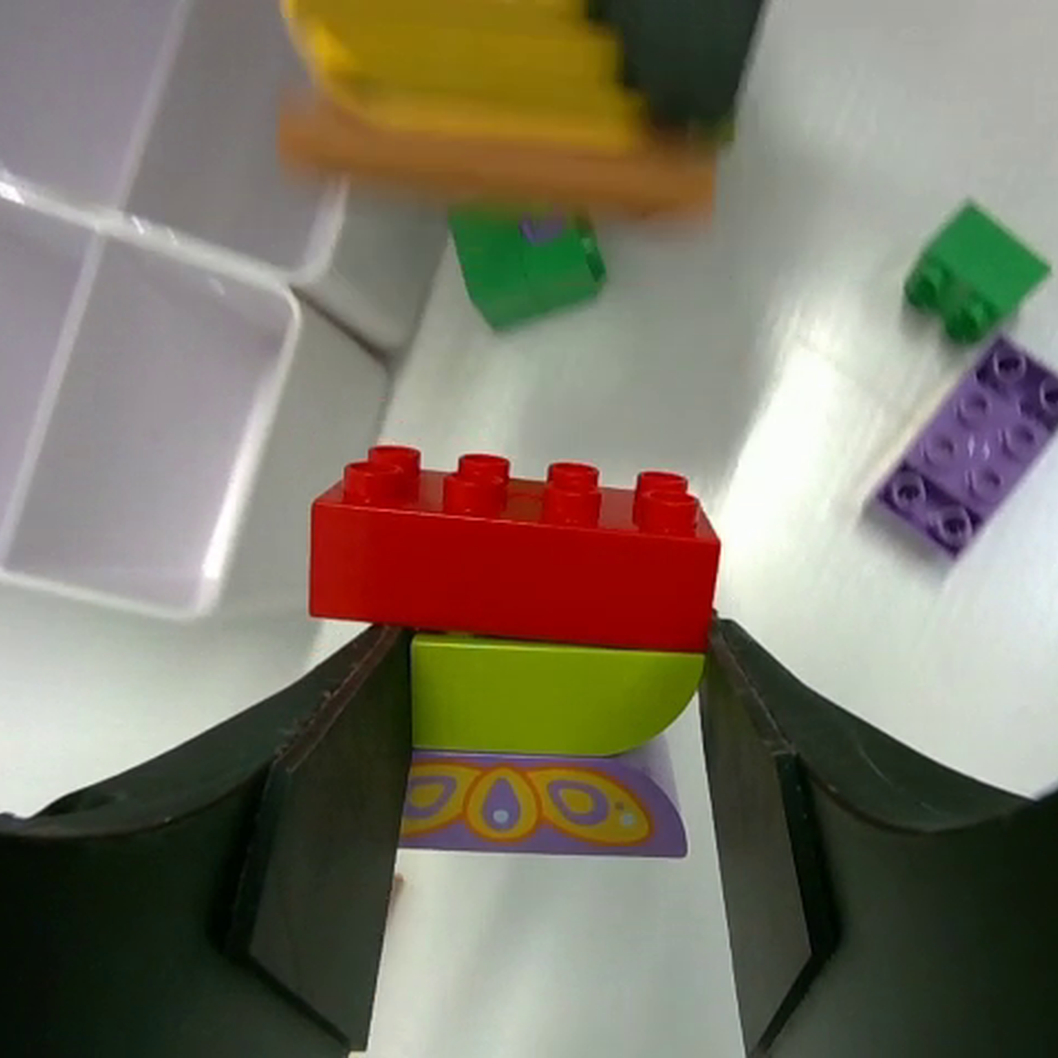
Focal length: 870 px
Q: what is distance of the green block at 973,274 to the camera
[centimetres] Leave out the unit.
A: 24.6
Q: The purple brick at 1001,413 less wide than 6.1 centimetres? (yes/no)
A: yes
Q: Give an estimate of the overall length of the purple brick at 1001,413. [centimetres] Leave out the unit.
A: 6.0
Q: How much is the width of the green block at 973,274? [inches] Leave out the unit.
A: 1.2
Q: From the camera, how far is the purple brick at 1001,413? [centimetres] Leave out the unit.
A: 25.2
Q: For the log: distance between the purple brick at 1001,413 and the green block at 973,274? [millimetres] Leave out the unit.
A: 41
